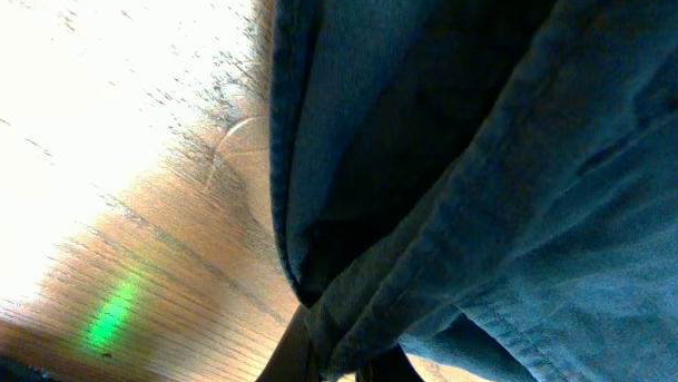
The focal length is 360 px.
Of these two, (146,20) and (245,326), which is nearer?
(146,20)

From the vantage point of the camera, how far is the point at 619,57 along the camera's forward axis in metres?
0.06

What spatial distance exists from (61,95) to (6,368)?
0.15 meters

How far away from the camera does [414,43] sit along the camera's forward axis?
0.200 feet

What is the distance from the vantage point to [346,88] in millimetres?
65

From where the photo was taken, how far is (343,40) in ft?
0.20

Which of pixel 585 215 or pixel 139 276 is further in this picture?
pixel 139 276

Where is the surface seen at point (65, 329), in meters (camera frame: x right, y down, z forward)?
(-0.102, 0.051, 0.132)

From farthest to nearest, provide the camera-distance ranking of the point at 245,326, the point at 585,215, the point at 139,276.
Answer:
the point at 245,326
the point at 139,276
the point at 585,215

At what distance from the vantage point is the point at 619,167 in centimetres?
7.4

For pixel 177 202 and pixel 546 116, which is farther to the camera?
pixel 177 202

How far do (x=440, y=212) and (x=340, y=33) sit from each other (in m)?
0.04

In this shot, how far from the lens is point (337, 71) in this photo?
2.49 inches

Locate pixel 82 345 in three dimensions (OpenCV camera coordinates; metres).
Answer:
(-0.101, 0.061, 0.141)

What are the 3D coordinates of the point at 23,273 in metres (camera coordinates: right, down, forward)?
(-0.096, 0.025, 0.109)

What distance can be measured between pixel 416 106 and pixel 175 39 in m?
0.04

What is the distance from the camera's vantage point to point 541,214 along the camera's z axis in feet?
0.26

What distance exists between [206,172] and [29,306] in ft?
0.31

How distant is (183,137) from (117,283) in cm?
6.5

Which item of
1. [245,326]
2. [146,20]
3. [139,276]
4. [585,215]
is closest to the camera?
[146,20]

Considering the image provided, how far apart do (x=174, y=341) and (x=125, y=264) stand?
0.05 m

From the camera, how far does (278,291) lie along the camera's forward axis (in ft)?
0.38

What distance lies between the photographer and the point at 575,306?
0.371ft
